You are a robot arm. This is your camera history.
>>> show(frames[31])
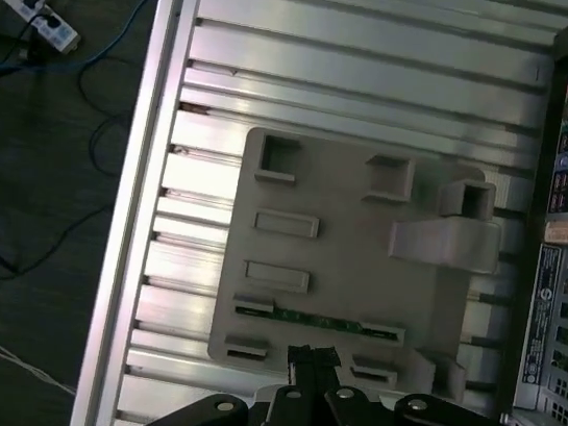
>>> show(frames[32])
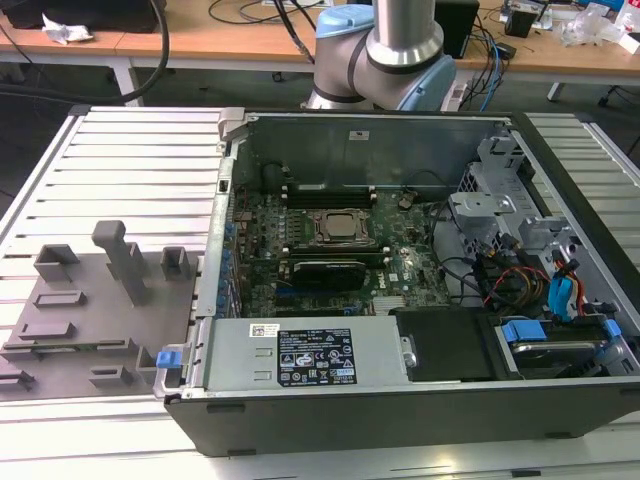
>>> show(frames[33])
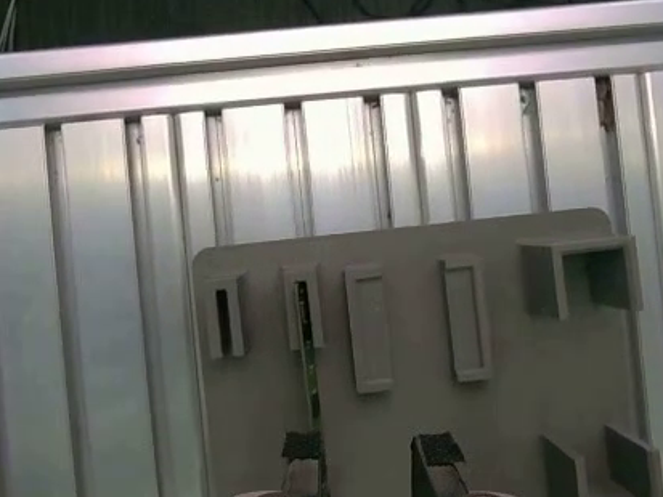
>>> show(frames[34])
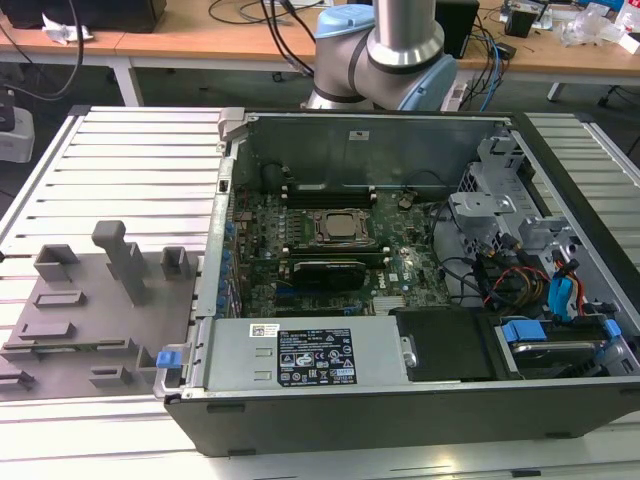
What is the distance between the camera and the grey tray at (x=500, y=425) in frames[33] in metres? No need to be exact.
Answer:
0.31
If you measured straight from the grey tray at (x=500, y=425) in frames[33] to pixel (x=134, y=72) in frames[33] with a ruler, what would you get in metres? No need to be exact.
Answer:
0.25
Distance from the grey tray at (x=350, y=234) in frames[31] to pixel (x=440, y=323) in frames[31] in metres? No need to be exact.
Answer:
0.11
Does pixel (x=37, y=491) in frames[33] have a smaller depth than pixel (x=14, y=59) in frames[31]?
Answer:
yes
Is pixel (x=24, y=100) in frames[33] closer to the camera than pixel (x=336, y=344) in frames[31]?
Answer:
yes
